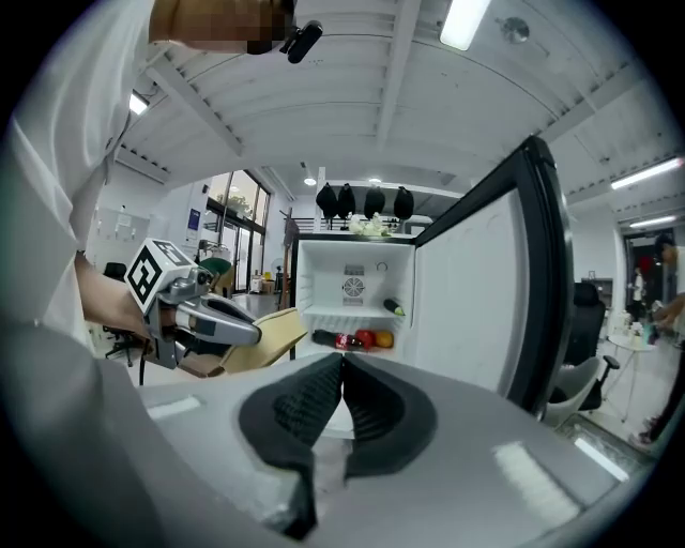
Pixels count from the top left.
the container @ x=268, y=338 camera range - 7 inches
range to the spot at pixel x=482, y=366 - 6 inches
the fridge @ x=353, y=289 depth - 28 inches
